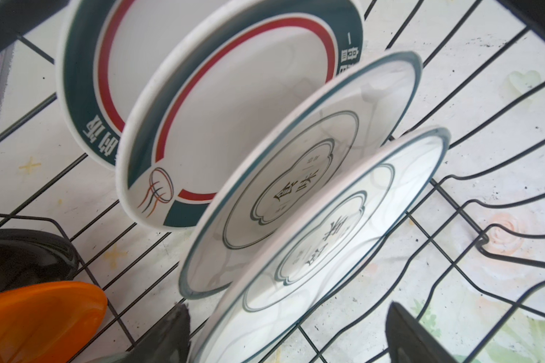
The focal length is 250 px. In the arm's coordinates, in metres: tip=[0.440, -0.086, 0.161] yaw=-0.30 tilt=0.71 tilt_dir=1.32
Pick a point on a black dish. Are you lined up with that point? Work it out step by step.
Black dish: pixel (4, 260)
Where the gripper would land if lowered vertically: (291, 290)
Gap right in the picture ≈ -0.196 m
Gap up in the picture ≈ 0.017 m
Picture right, in the arm's axes = (cos(yaw), sin(yaw)) = (cos(-0.30), sin(-0.30)) = (0.955, -0.296)
Picture up, in the arm's axes = (-sin(yaw), cos(yaw)) = (0.296, 0.955)
Move = gap right × picture right + gap up × picture up = -0.196 × (0.955, -0.296) + 0.017 × (0.296, 0.955) = (-0.182, 0.074) m
Target = tip + move = (0.440, -0.086) + (-0.182, 0.074) = (0.258, -0.012) m
Distance to move = √((-0.182)² + 0.074²) = 0.196 m
Lined up (within 0.02 m)? 0.196 ≥ 0.02, so no
